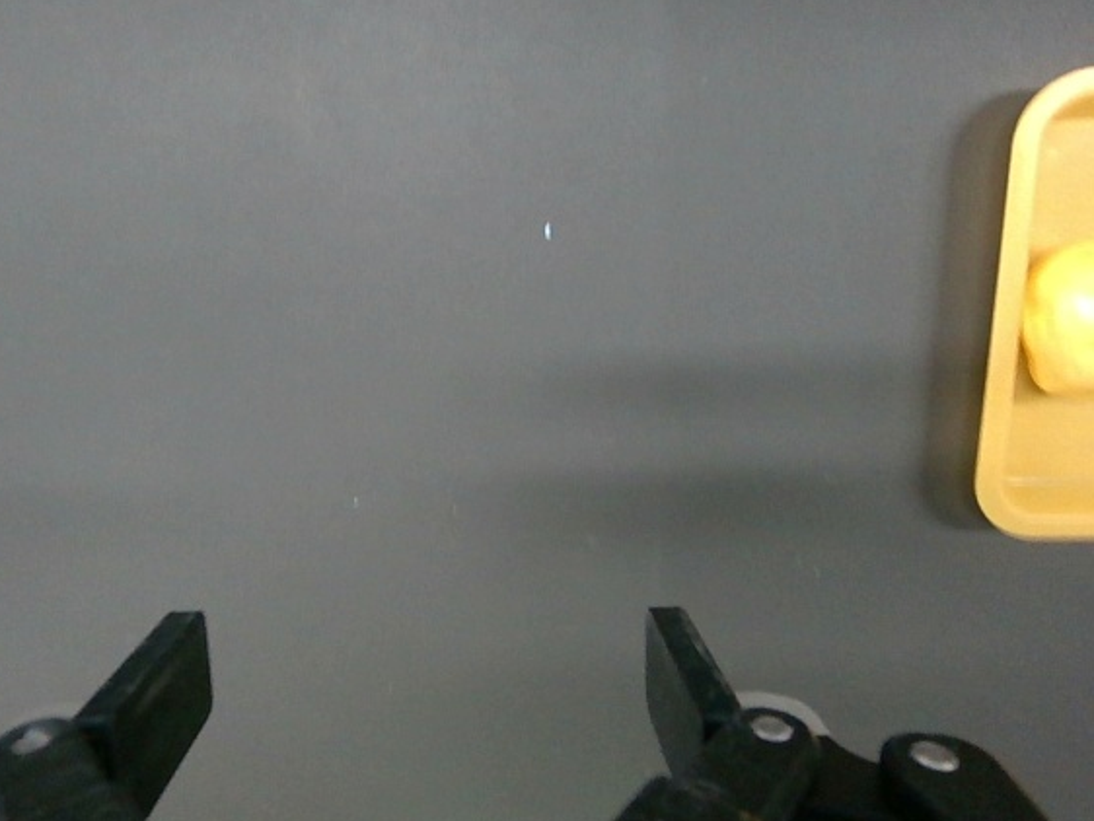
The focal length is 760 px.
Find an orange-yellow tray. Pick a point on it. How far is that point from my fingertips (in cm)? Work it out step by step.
Where the fingertips would meet: pixel (429, 659), depth ≈ 16.4 cm
Orange-yellow tray: pixel (1036, 448), depth ≈ 46.1 cm
Ahead = object depth - fingertip depth = 46.1 - 16.4 = 29.7 cm
Right of the fingertips ≈ 35.6 cm
Down from the fingertips ≈ -1.6 cm
Total distance = √(ahead² + right² + down²) = √(29.7² + 35.6² + (-1.6)²) = 46.4 cm
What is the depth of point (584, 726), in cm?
54.2
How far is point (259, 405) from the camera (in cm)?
50.4
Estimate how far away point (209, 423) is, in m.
0.511
